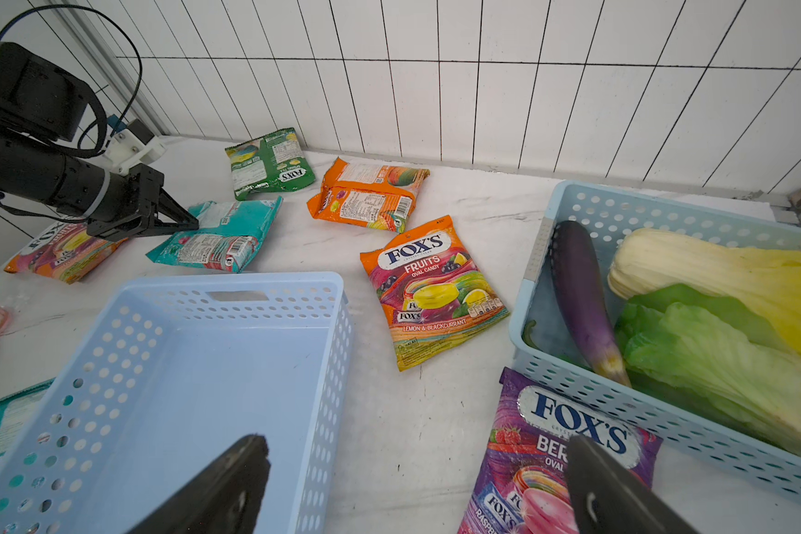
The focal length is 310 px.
Give the lateral move that would center the gripper on the basket at pixel (209, 359).
a) right by 9.6 inches
b) left by 9.6 inches
b
Give the lateral move that would center the gripper on the orange bag at pixel (368, 194).
a) left by 2.9 inches
b) right by 2.9 inches
a
